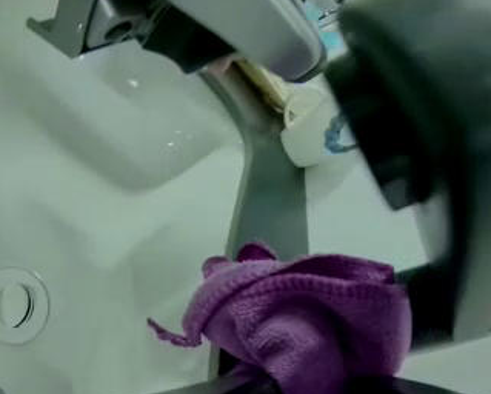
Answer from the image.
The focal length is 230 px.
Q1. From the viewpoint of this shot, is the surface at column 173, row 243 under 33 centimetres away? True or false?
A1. true

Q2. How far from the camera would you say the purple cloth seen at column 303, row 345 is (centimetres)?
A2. The purple cloth seen at column 303, row 345 sits about 6.7 centimetres away.

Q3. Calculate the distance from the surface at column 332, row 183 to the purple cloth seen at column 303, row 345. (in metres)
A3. Around 0.246 metres, point to point.

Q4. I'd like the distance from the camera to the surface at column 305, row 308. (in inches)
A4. The camera is 3.0 inches from the surface at column 305, row 308.

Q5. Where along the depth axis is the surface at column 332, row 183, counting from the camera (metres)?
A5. 0.284 metres or so.

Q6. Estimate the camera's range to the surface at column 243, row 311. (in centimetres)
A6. Around 7.9 centimetres.

